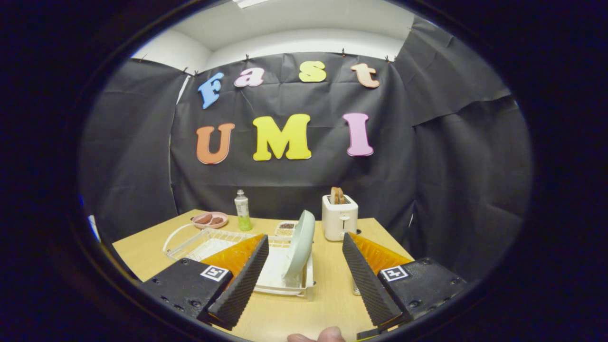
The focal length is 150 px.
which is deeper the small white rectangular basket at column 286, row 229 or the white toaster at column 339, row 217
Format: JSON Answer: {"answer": "small white rectangular basket"}
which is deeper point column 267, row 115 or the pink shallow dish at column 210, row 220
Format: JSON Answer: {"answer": "point column 267, row 115"}
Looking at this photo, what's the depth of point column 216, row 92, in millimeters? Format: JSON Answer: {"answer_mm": 818}
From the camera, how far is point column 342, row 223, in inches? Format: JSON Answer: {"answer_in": 20.3}
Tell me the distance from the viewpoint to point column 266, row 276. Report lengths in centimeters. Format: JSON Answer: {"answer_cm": 29.0}
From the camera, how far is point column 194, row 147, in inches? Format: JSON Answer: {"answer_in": 33.2}
